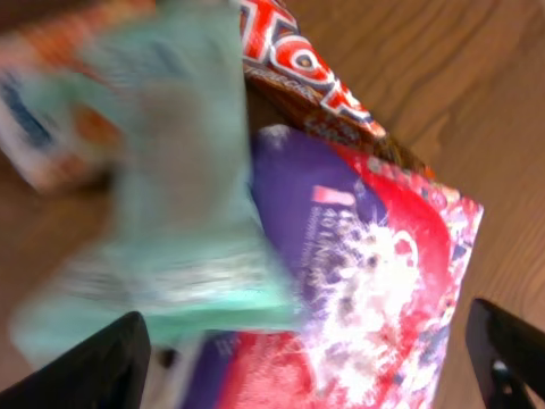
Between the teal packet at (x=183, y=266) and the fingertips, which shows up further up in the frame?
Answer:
the teal packet at (x=183, y=266)
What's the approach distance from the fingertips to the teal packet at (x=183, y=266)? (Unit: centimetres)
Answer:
4.1 centimeters
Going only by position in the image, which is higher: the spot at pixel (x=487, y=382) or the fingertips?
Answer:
the fingertips
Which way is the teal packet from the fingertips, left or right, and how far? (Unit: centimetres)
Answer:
4.2 centimeters left
